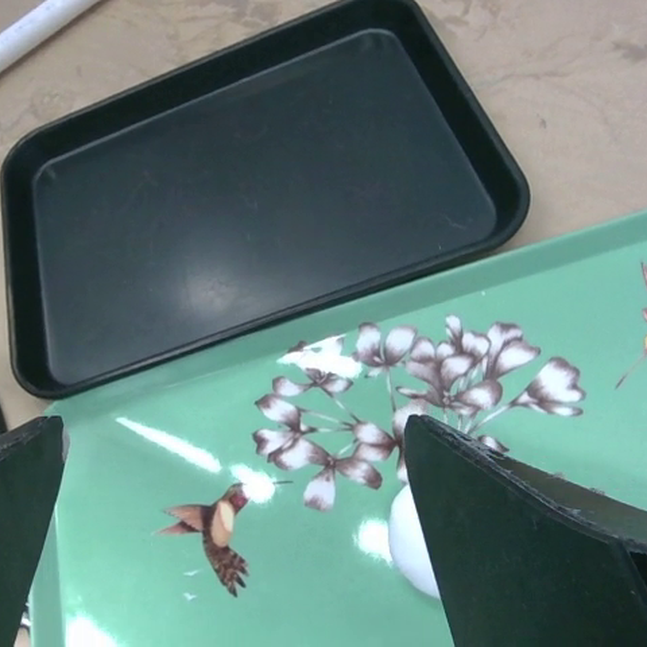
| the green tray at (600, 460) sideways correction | 18 cm right |
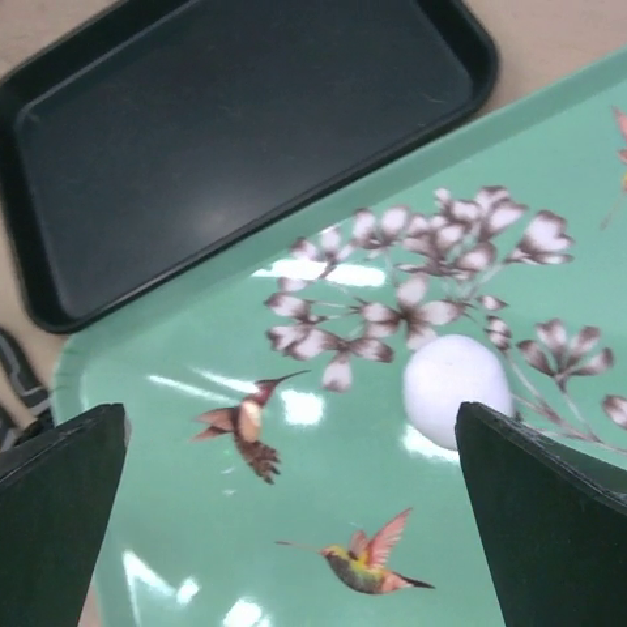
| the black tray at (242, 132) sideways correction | 4 cm left |
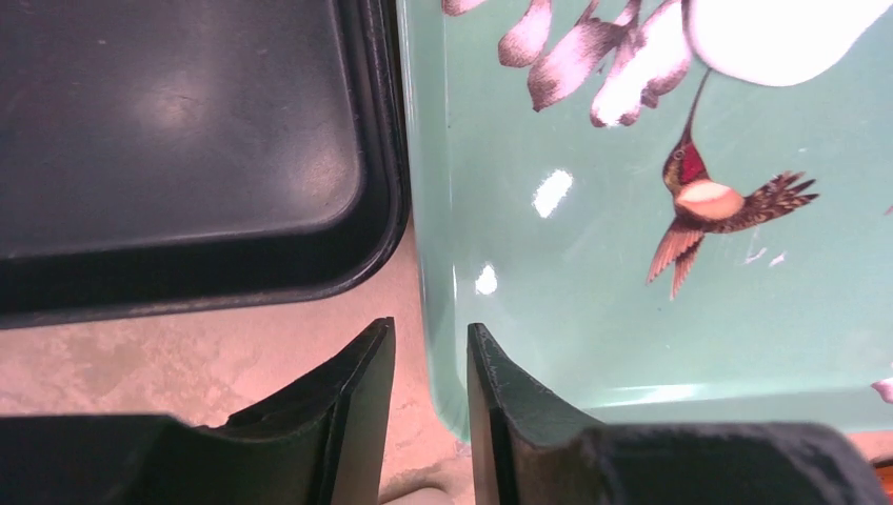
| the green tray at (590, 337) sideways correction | 7 cm right |
